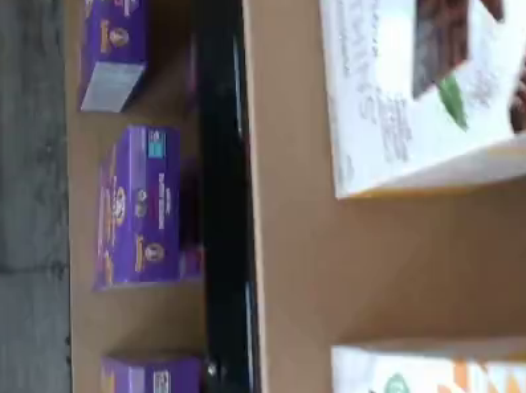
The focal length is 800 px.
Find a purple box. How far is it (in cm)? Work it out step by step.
Location: (137, 205)
Opposite edges: (137, 282), (141, 124)
Apparent size = √((141 - 137)² + (282 - 124)²) = 158 px
Physical size ≈ 14.0 cm
Distance = focal length × physical size / apparent size = 800 × 14.0 / 158 = 70.9 cm
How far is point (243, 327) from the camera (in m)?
0.312
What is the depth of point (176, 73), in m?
0.962
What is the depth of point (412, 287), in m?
0.300
